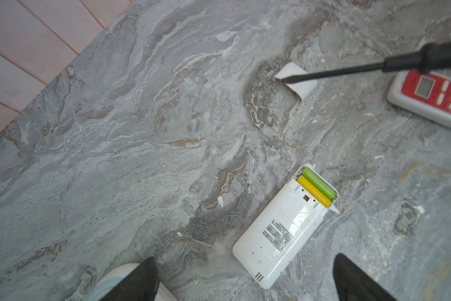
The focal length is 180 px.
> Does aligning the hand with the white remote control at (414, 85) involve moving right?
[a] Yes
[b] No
[a]
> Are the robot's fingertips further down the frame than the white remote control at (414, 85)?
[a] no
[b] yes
[b]
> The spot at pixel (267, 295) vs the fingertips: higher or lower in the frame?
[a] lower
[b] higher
[a]
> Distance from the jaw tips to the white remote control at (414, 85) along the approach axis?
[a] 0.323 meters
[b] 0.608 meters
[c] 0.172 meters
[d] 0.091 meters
[c]
